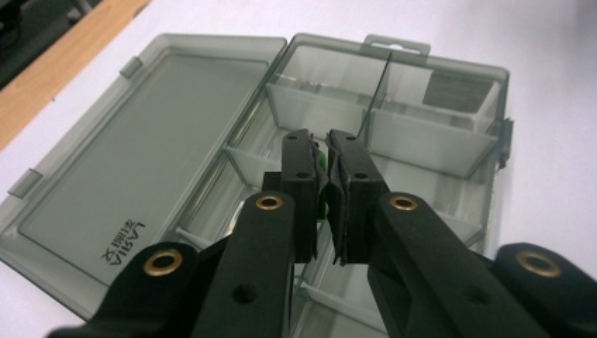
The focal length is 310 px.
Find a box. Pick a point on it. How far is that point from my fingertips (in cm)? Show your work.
Where the fingertips would meet: pixel (325, 174), depth ≈ 11.2 cm
Box: pixel (148, 176), depth ≈ 20.7 cm
Ahead = object depth - fingertip depth = 20.7 - 11.2 = 9.5 cm
Right of the fingertips ≈ -11.2 cm
Down from the fingertips ≈ 0.3 cm
Straight-line distance = sqrt(ahead^2 + right^2 + down^2) = sqrt(9.5^2 + (-11.2)^2 + 0.3^2) = 14.7 cm
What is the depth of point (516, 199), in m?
0.17
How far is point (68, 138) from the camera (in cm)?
23.7
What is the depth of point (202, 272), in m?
0.06
